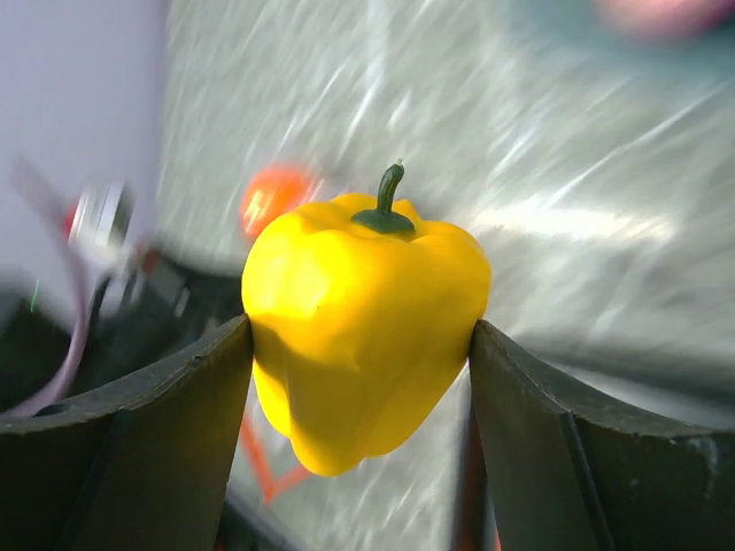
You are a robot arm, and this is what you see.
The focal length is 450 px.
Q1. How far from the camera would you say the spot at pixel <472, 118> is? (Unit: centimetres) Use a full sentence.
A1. The spot at pixel <472, 118> sits 31.3 centimetres from the camera.

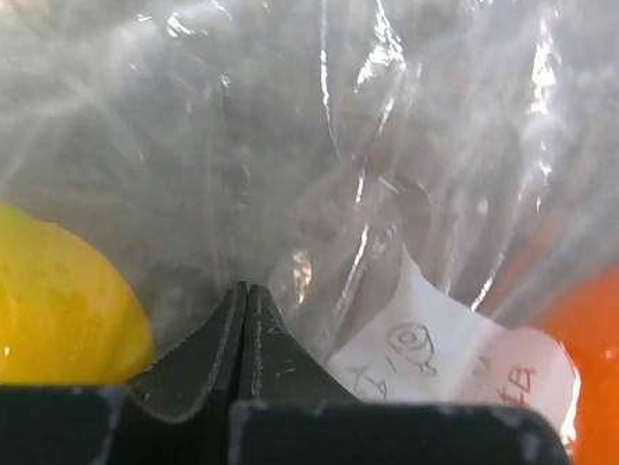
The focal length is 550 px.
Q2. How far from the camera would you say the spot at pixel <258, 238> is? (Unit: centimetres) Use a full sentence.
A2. The spot at pixel <258, 238> sits 15.1 centimetres from the camera.

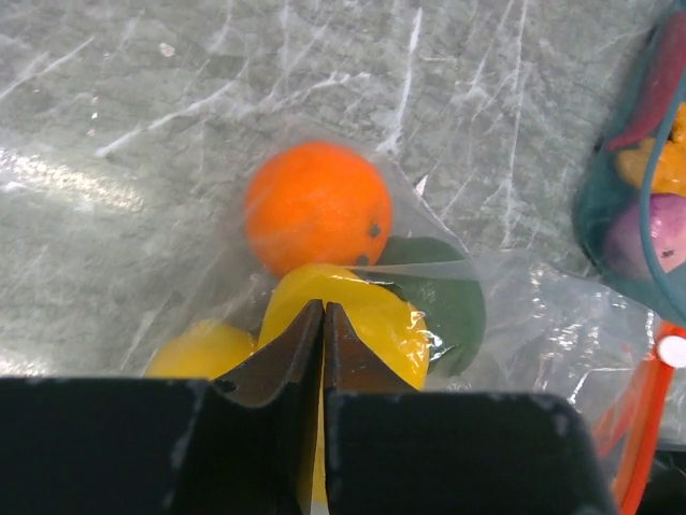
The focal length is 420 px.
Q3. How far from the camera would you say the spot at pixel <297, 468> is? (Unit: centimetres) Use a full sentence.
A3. The spot at pixel <297, 468> sits 8.8 centimetres from the camera.

